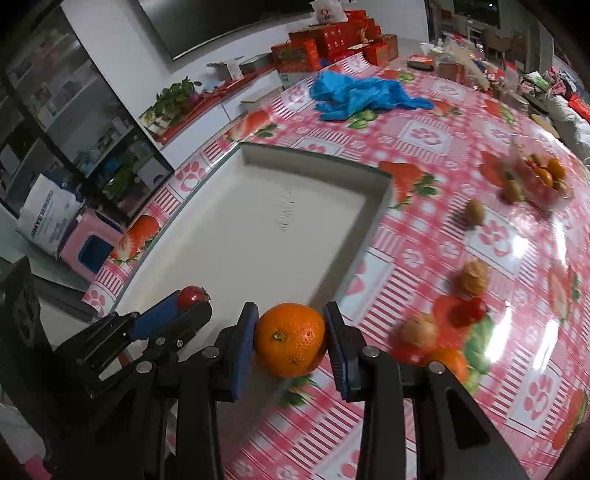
What distance is there between the spot at (189,86) and the spot at (221,225), in centimeters? Tell me briefly.
Straight line: 158 cm.
What depth would a depth sensor at the camera report for the spot at (156,95), in centimeters? Tell me briefly.
The depth is 110 cm.
Between the spot at (454,240) and the spot at (221,225), which is at greater depth? Tell me briefly.
The spot at (221,225) is further.
Estimate how far from the lens the spot at (261,72) is. Answer in centimeters. Tell me briefly.
That's 137 cm.
The spot at (98,309) or the spot at (282,333): which one is nearer the camera? Tell me briefly.
The spot at (282,333), it seems.
